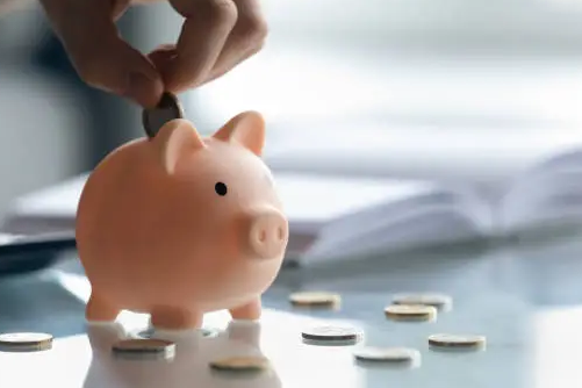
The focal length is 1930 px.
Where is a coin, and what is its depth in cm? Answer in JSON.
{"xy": [386, 354], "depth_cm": 71.9}
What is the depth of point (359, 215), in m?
1.015
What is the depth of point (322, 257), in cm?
99.0
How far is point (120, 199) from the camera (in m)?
0.768
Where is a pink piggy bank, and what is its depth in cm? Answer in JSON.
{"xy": [182, 225], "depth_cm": 75.1}
